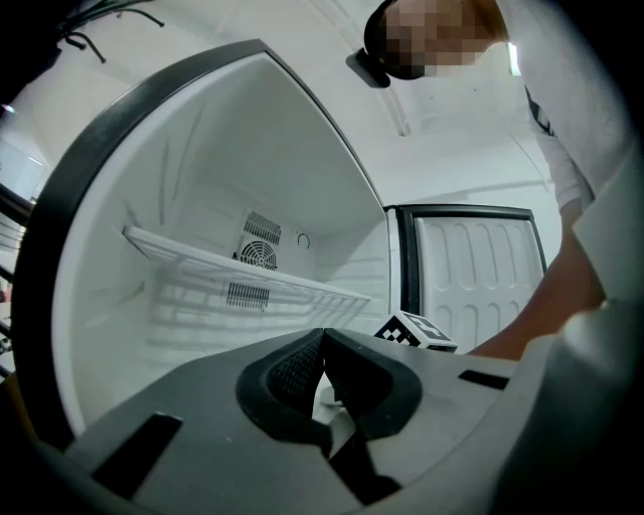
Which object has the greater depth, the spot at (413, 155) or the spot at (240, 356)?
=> the spot at (413, 155)
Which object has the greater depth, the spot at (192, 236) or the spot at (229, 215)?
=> the spot at (229, 215)
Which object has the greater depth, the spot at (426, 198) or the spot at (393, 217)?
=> the spot at (426, 198)
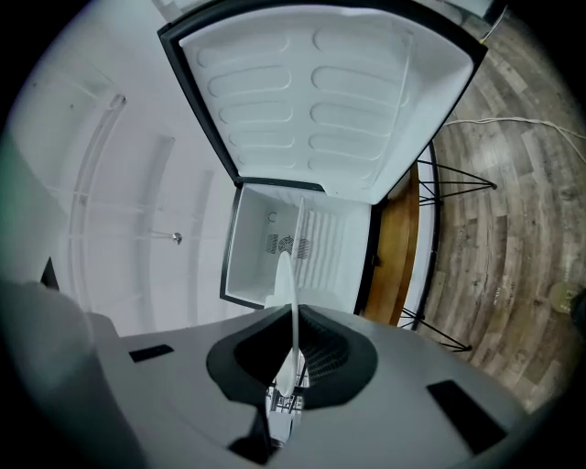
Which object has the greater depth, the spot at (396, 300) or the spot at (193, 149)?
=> the spot at (193, 149)
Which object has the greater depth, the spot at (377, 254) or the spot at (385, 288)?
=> the spot at (377, 254)
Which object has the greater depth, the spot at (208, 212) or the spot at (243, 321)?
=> the spot at (208, 212)
